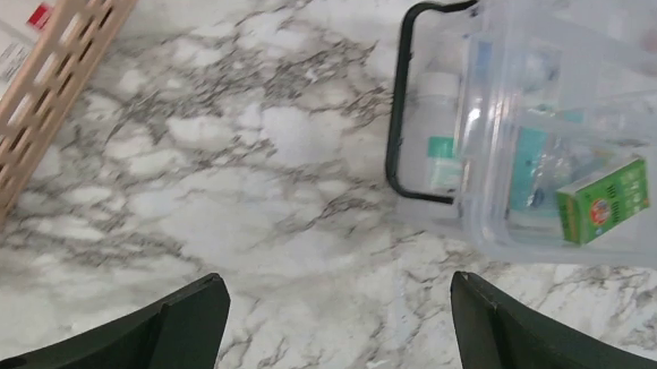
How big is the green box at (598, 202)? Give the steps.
True span: about 5.8 cm
Endpoints: (561, 221), (646, 180)
Span in pixels = sqrt((646 - 561)^2 + (221 - 180)^2) = 94 px
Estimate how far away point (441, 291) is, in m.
0.369
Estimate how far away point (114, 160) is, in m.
0.264
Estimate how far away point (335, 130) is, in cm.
31.6
